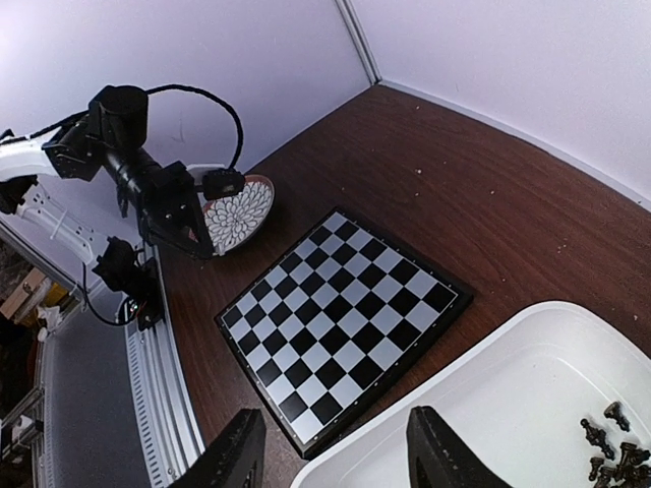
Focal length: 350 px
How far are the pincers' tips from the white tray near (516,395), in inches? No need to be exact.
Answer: Distance is 12 in.
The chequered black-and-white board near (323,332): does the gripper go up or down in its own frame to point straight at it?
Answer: You'd move down.
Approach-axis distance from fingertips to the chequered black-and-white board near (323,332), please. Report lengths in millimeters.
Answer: Approximately 292 mm.
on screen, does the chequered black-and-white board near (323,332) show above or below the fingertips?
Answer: In the image, the chequered black-and-white board near (323,332) is above the fingertips.
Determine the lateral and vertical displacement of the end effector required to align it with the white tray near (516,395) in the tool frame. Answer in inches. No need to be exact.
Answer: You'd move 8 in right and 7 in down.
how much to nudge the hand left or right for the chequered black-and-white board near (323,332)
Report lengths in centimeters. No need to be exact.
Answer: Best guess: 1 cm left.
